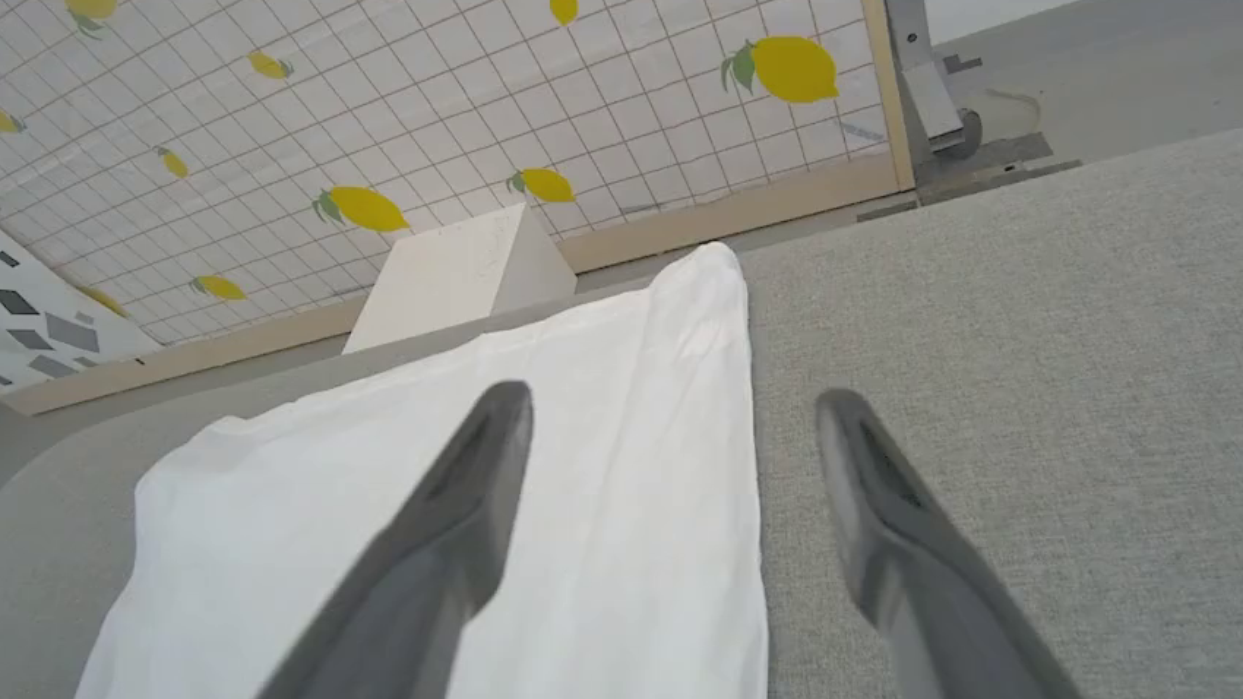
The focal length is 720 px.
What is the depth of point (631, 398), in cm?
32.1
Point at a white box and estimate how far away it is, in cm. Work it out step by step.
Position in the image: (470, 271)
Edge pixels: (369, 295), (556, 247)
Size in the image = √((556 − 369)² + (295 − 247)²) = 193 px
Physical size ≈ 25.6 cm
Depth = focal length × physical size ÷ size in the image = 720 × 25.6 ÷ 193 = 95.5 cm
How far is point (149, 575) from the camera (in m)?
0.371
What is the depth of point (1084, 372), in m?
0.246
